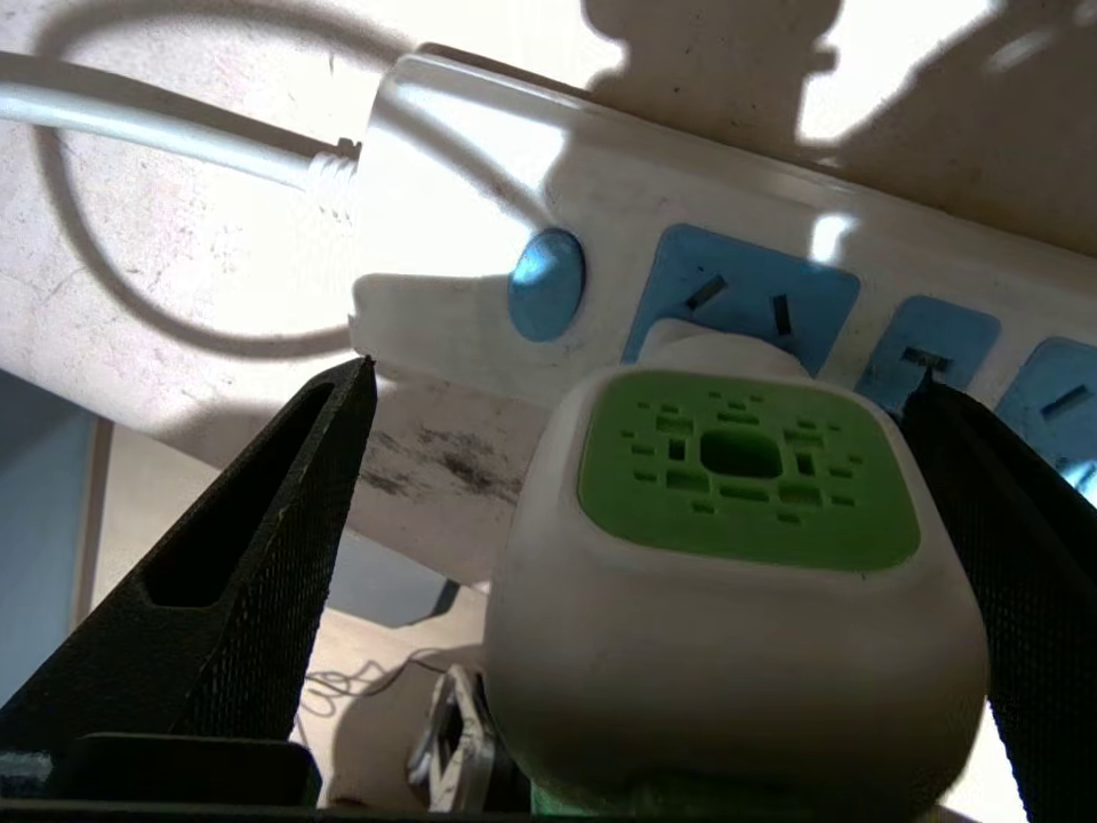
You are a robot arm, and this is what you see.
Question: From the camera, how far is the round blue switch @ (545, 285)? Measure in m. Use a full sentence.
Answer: The z-distance from the camera to the round blue switch @ (545, 285) is 0.131 m.

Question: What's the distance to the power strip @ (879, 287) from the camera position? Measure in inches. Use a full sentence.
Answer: Seen from the camera, the power strip @ (879, 287) lies at a depth of 4.9 in.

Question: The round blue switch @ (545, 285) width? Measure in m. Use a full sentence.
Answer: To grasp the round blue switch @ (545, 285), the gripper must open about 0.013 m.

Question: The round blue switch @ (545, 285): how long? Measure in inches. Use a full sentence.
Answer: In real life, the round blue switch @ (545, 285) is about 0.8 in long.

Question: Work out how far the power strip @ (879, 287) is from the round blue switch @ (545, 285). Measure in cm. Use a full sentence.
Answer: The round blue switch @ (545, 285) lies at a distance from the power strip @ (879, 287) of about 5.8 cm.

